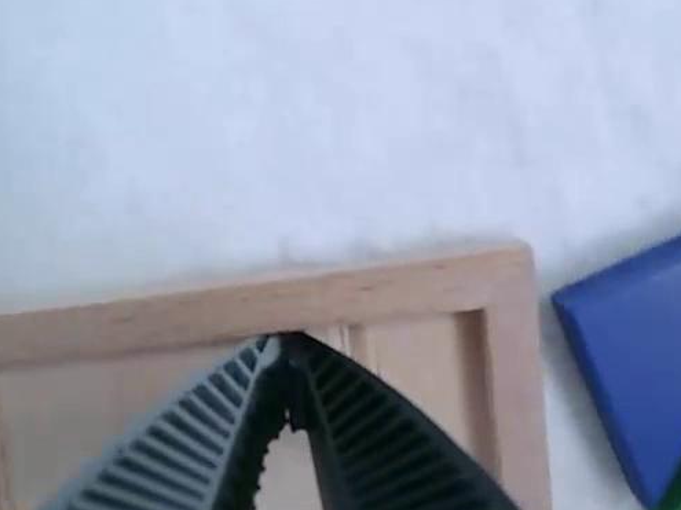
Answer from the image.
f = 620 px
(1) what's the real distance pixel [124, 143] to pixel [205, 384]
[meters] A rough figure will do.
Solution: 0.04 metres
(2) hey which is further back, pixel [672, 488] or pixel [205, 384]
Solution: pixel [672, 488]
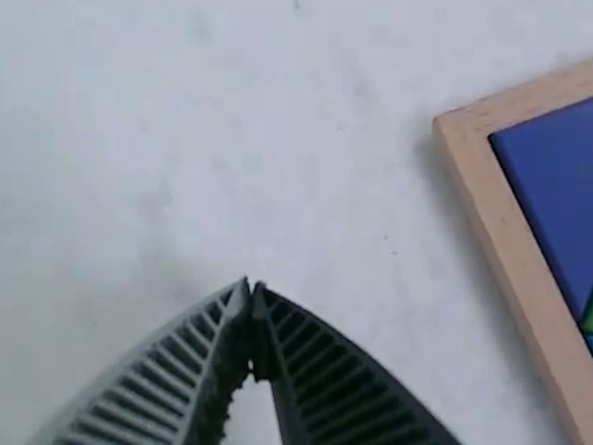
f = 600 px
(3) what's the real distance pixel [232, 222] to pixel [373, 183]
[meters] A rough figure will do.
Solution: 0.04 metres
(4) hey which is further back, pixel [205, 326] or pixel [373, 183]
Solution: pixel [373, 183]
